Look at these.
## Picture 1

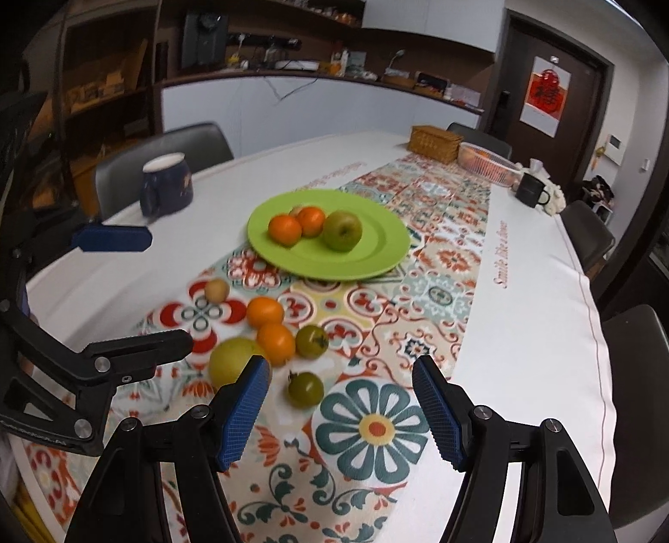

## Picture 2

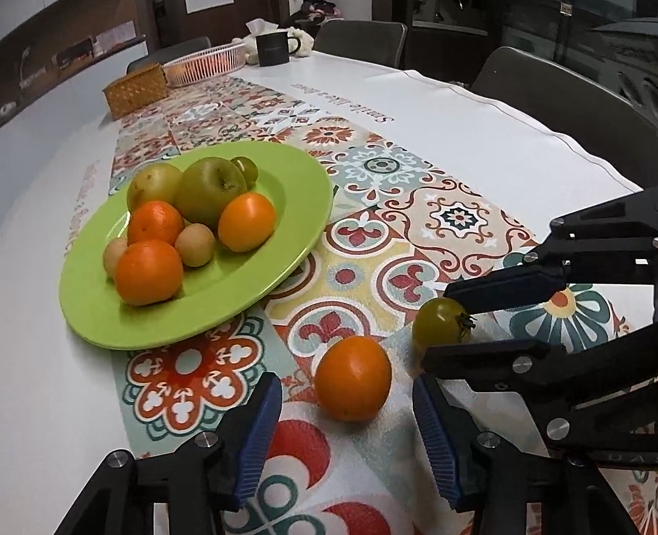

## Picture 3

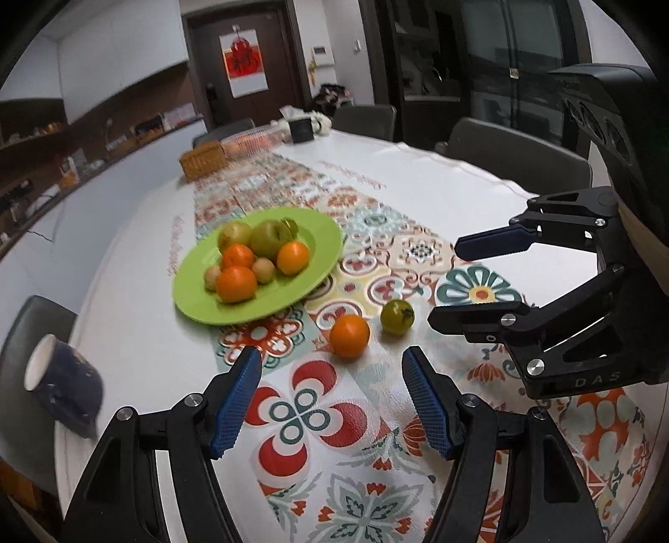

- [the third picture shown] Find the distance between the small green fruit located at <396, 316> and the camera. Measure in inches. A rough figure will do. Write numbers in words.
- Eight inches.
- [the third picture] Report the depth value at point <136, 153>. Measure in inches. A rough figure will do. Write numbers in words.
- Forty-nine inches.
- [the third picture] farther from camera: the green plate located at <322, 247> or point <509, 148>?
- Point <509, 148>.
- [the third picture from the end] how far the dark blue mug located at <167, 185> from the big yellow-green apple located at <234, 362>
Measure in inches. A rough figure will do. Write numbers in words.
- Thirteen inches.
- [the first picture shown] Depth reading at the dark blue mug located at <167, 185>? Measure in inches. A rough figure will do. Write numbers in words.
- Fourteen inches.
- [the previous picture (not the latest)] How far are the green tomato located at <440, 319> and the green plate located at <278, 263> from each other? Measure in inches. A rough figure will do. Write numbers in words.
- Three inches.
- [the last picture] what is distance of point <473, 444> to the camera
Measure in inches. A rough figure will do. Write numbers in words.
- Two inches.
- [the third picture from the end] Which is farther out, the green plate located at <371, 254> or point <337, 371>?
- The green plate located at <371, 254>.
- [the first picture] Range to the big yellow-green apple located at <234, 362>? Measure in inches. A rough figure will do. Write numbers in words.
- Seven inches.
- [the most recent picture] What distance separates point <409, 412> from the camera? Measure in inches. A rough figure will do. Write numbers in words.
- Six inches.
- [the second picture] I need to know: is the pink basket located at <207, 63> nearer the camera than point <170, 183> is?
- No.
